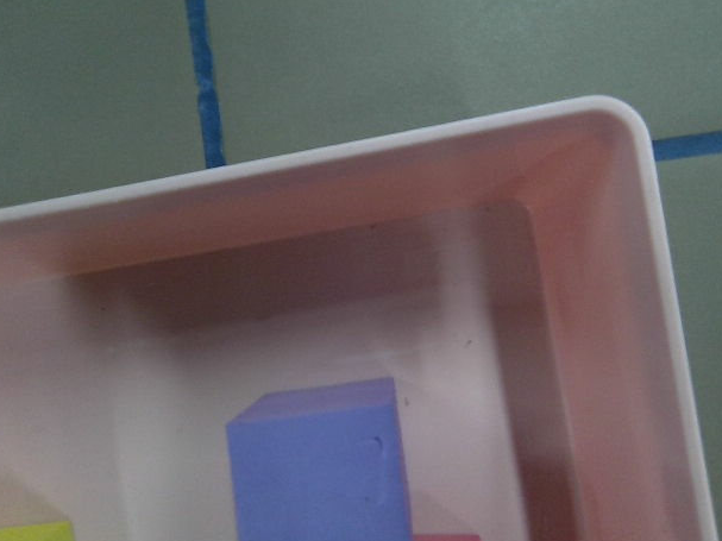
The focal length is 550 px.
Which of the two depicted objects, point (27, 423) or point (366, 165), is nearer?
point (366, 165)

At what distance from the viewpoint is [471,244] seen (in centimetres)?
25.5

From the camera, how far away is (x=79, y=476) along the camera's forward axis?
26.7cm

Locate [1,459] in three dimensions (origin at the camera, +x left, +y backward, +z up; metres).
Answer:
(0.177, -0.271, -0.093)

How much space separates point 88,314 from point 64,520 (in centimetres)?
10.0

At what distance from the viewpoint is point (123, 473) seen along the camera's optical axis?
266 mm

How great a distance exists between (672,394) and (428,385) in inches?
4.68

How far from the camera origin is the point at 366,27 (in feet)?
0.872

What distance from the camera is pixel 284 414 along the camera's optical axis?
0.204 m

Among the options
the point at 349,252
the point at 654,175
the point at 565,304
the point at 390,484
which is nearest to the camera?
the point at 654,175

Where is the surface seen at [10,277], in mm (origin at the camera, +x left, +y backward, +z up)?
(164, -258, -3)

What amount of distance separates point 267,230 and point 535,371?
0.449ft

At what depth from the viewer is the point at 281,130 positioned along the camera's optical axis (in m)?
0.267

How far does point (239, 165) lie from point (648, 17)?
21.2 cm

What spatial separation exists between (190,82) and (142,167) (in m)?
0.048

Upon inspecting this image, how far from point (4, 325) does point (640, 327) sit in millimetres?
282

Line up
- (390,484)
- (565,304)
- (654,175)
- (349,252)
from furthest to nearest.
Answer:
(349,252) → (565,304) → (390,484) → (654,175)

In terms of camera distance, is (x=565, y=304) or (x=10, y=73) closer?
(x=565, y=304)

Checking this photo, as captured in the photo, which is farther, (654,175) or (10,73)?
(10,73)

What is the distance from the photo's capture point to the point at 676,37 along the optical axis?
25.3cm

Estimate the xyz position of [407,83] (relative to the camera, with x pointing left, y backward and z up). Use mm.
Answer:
(-22, -263, 89)

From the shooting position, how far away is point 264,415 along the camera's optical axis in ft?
0.681

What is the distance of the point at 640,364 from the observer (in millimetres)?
168
